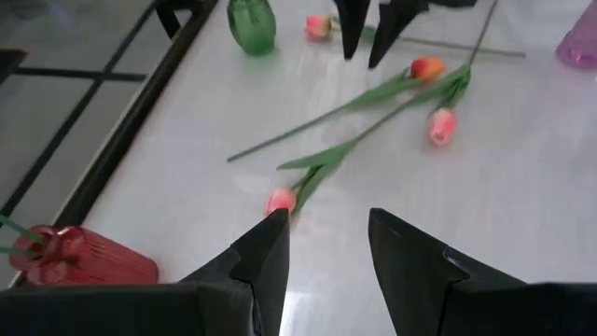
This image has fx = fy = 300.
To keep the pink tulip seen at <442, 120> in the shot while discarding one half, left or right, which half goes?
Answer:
Left
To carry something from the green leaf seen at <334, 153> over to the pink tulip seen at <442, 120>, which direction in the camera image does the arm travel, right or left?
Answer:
Right
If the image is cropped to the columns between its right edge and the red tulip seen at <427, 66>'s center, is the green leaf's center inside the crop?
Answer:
No
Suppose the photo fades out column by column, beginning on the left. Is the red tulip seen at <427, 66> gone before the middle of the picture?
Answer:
No
